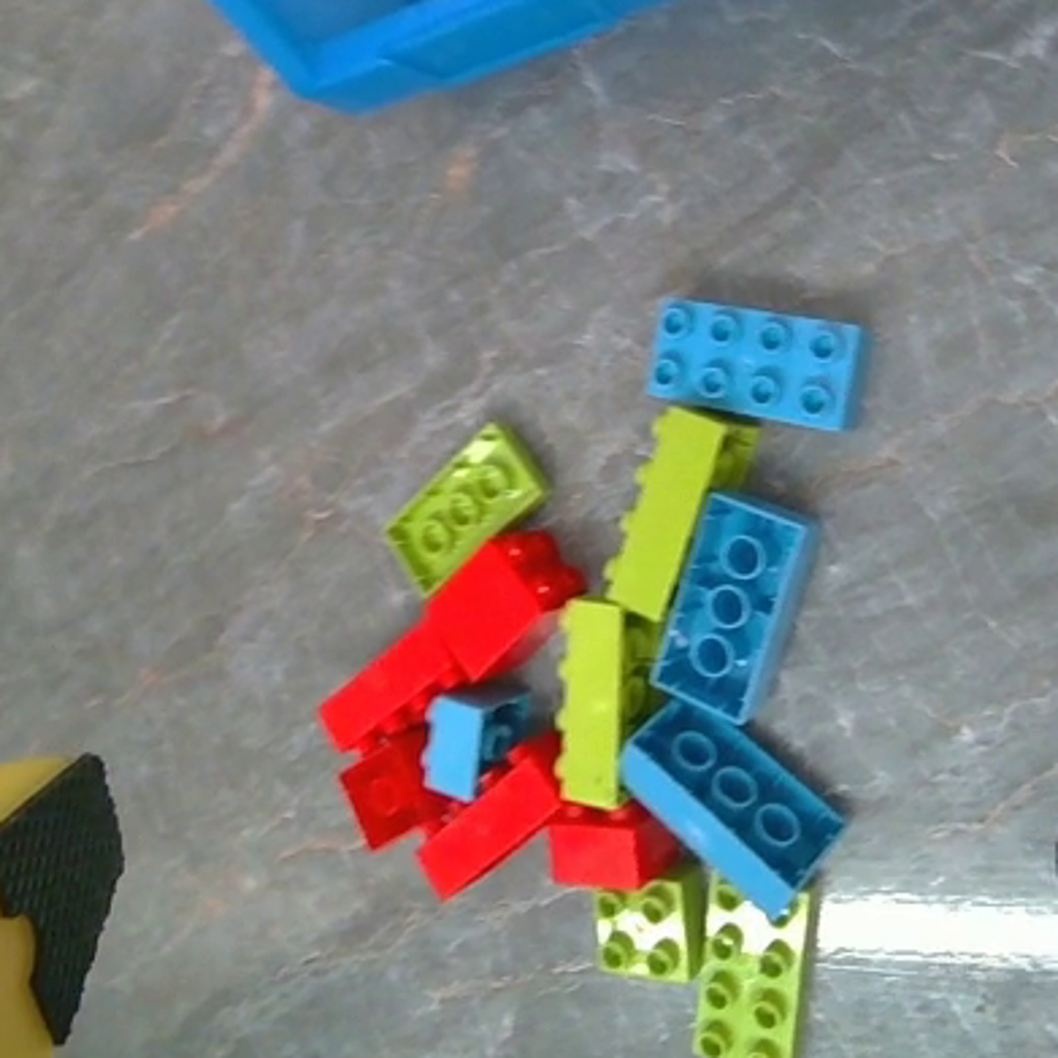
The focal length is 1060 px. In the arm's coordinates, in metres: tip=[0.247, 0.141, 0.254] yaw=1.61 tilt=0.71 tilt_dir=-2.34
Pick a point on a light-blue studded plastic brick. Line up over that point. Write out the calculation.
Light-blue studded plastic brick: pixel (742, 580)
Going straight down, the gripper lands at: (1017, 558)
Error right in the picture ≈ -0.078 m
Error up in the picture ≈ -0.010 m
Picture right, in the arm's axes = (cos(yaw), sin(yaw)) = (cos(1.61), sin(1.61)) = (-0.039, 0.999)
Picture up, in the arm's axes = (-sin(yaw), cos(yaw)) = (-0.999, -0.039)
Move = error right × picture right + error up × picture up = -0.078 × (-0.039, 0.999) + (-0.010) × (-0.999, -0.039) = (0.013, -0.078) m
New position = tip + move = (0.247, 0.141) + (0.013, -0.078) = (0.260, 0.063) m
Length of the move = √(0.013² + (-0.078)²) = 0.079 m
Lined up before moving (within 0.02 m)? 0.079 ≥ 0.02, so no
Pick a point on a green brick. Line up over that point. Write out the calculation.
Green brick: pixel (491, 485)
Going straight down, the gripper lands at: (1017, 558)
Error right in the picture ≈ -0.174 m
Error up in the picture ≈ 0.018 m
Picture right, in the arm's axes = (cos(yaw), sin(yaw)) = (cos(1.61), sin(1.61)) = (-0.039, 0.999)
Picture up, in the arm's axes = (-sin(yaw), cos(yaw)) = (-0.999, -0.039)
Move = error right × picture right + error up × picture up = -0.174 × (-0.039, 0.999) + 0.018 × (-0.999, -0.039) = (-0.011, -0.175) m
New position = tip + move = (0.247, 0.141) + (-0.011, -0.175) = (0.236, -0.034) m
Length of the move = √((-0.011)² + (-0.175)²) = 0.175 m
Lined up before moving (within 0.02 m)? 0.175 ≥ 0.02, so no
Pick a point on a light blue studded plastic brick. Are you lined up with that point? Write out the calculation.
Light blue studded plastic brick: pixel (761, 363)
Going straight down, the gripper lands at: (1017, 558)
Error right in the picture ≈ -0.069 m
Error up in the picture ≈ 0.057 m
Picture right, in the arm's axes = (cos(yaw), sin(yaw)) = (cos(1.61), sin(1.61)) = (-0.039, 0.999)
Picture up, in the arm's axes = (-sin(yaw), cos(yaw)) = (-0.999, -0.039)
Move = error right × picture right + error up × picture up = -0.069 × (-0.039, 0.999) + 0.057 × (-0.999, -0.039) = (-0.054, -0.071) m
New position = tip + move = (0.247, 0.141) + (-0.054, -0.071) = (0.193, 0.070) m
Length of the move = √((-0.054)² + (-0.071)²) = 0.089 m
Lined up (within 0.02 m)? 0.089 ≥ 0.02, so no
